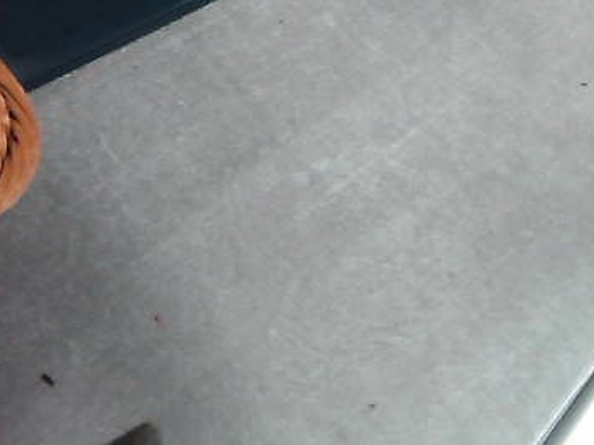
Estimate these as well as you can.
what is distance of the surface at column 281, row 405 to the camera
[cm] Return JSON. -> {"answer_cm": 30.2}
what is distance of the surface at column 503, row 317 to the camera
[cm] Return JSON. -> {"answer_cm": 34.9}
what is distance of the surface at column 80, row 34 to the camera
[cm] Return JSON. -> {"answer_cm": 34.2}
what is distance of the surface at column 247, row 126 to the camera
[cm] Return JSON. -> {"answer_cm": 35.1}
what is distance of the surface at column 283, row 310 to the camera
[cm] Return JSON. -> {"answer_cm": 31.9}
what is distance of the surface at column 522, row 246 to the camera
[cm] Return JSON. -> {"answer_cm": 36.9}
